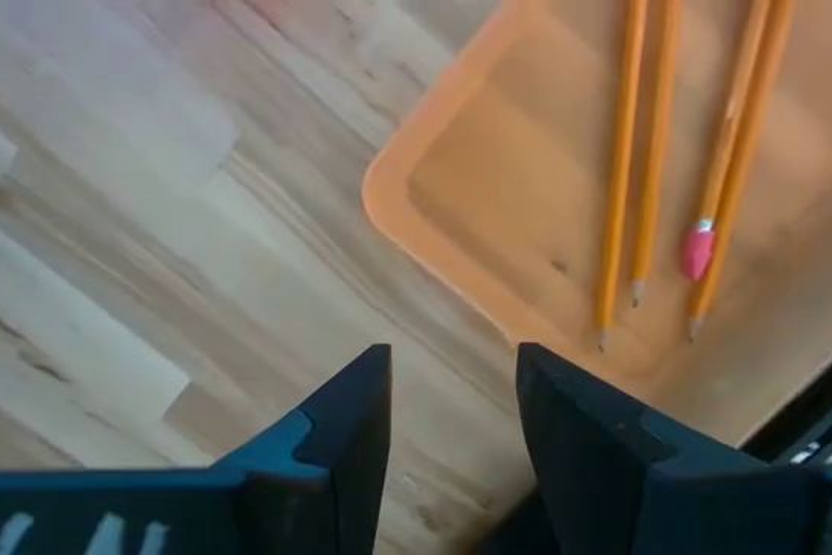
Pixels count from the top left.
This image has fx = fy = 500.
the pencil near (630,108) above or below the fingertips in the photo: above
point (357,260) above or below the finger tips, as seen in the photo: above
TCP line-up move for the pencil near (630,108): right by 9.2 centimeters; up by 4.8 centimeters
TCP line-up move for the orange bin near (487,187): right by 2.7 centimeters; up by 1.0 centimeters
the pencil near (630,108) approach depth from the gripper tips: 15.4 centimeters
